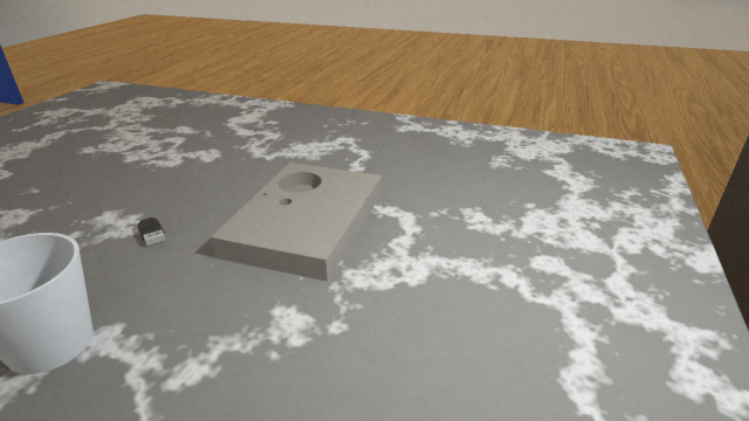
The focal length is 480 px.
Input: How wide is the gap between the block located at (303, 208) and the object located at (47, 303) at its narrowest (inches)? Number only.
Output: 4.5
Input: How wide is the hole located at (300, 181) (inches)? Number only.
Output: 2.0
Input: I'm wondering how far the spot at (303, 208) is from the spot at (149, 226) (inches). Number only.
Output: 6.5
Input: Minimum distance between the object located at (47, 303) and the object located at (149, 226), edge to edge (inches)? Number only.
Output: 3.9
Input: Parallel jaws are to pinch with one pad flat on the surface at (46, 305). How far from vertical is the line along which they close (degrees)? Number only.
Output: 81
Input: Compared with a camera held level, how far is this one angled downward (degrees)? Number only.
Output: 32
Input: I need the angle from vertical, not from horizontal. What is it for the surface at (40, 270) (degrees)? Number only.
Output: 10
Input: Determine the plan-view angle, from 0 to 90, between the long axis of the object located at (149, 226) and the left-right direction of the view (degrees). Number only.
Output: 57
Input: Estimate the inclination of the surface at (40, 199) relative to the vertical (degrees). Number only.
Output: 90
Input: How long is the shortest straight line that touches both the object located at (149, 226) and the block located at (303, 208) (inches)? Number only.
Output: 2.6
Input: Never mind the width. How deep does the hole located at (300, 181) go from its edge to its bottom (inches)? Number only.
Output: 0.7
